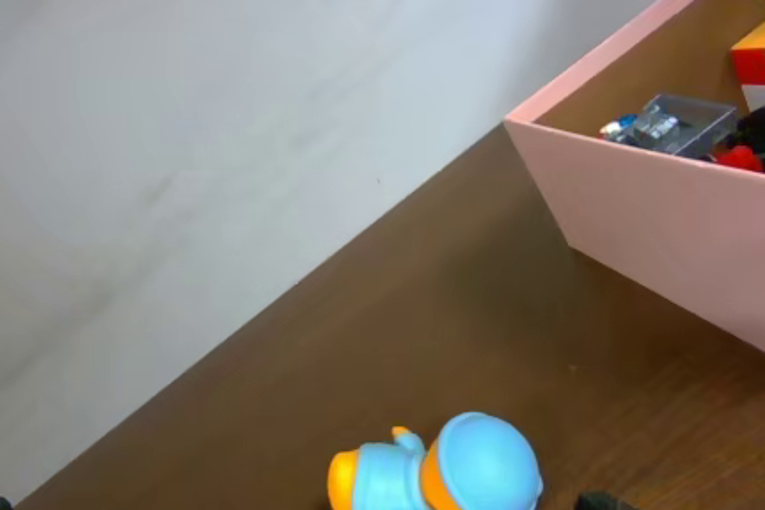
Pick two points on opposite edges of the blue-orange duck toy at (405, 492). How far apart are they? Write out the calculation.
Actual span ~ 10.2 cm
Edges: (331, 508), (536, 465)
Span in the image = sqrt((536 - 331)**2 + (508 - 465)**2) = 209 px
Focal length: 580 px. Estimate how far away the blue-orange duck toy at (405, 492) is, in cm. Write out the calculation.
Distance from the camera = focal length * actual span / span in the image = 580 * 10.2 / 209 = 28.3 cm
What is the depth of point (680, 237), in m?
0.25
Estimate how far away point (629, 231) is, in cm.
28.8
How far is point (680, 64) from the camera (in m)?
0.34
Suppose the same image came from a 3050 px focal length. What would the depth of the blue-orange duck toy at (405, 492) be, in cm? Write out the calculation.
Distance from the camera = focal length * actual span / span in the image = 3050 * 10.2 / 209 = 148.9 cm
